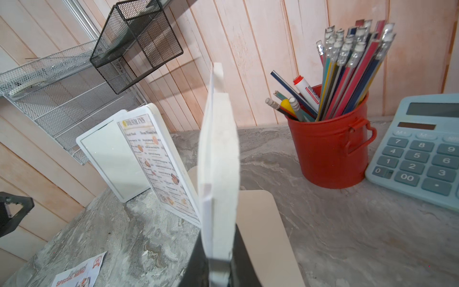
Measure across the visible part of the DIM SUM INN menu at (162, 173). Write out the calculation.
True size ≈ 20.7 cm
Endpoints: (133, 117), (188, 221)
Size in pixels = √((188 - 133)² + (221 - 117)²) = 118 px
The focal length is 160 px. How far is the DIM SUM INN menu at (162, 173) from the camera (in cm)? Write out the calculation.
Distance from the camera = focal length · true size / size in pixels = 160 · 20.7 / 118 = 28.1 cm
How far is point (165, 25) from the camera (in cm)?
43.6
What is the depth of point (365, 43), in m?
0.149
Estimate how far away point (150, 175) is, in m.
0.337
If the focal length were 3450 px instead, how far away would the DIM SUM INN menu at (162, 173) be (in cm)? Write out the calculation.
Distance from the camera = focal length · true size / size in pixels = 3450 · 20.7 / 118 = 605.2 cm
